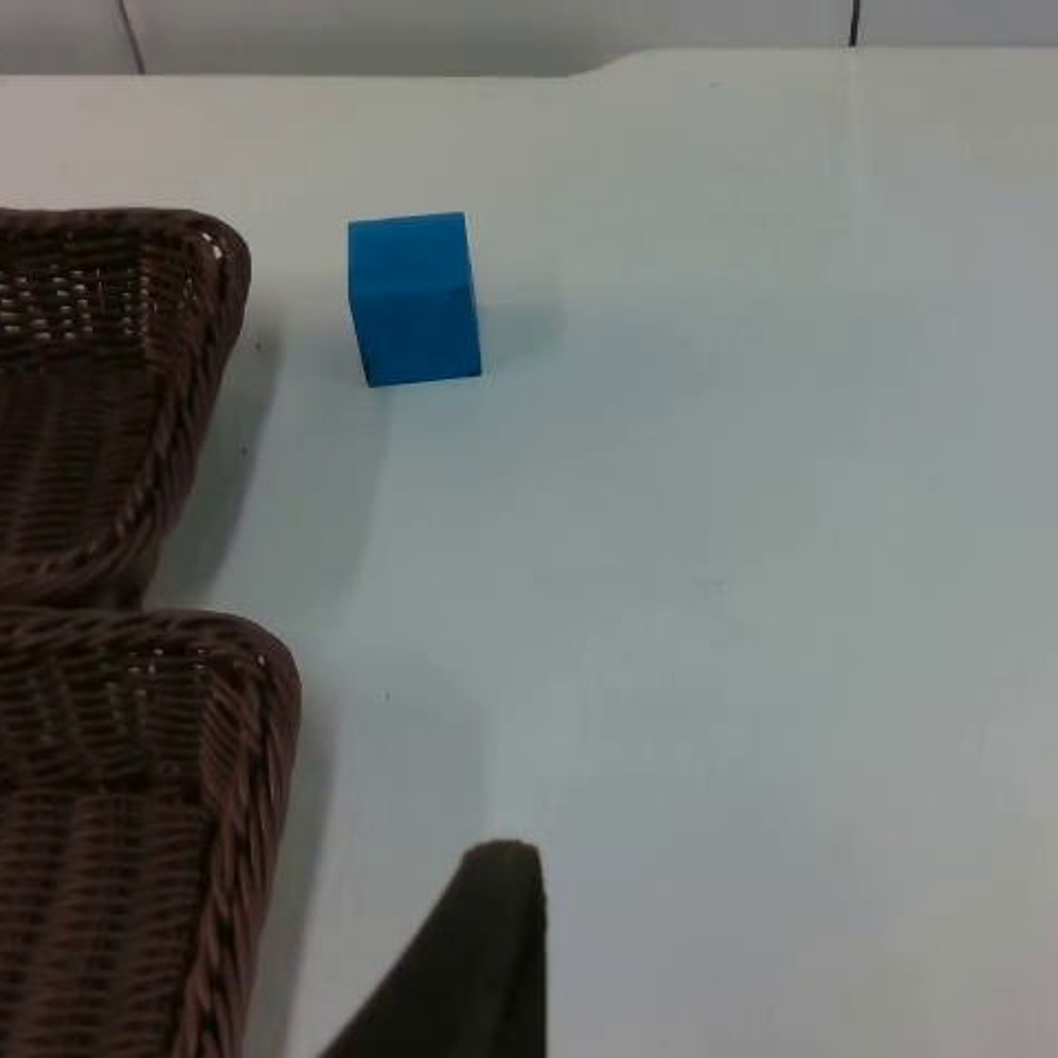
approx. length of the blue cube @ column 411, row 265 (centimetres) ... 6.8
width of the blue cube @ column 411, row 265 in scene (centimetres) ... 4.8
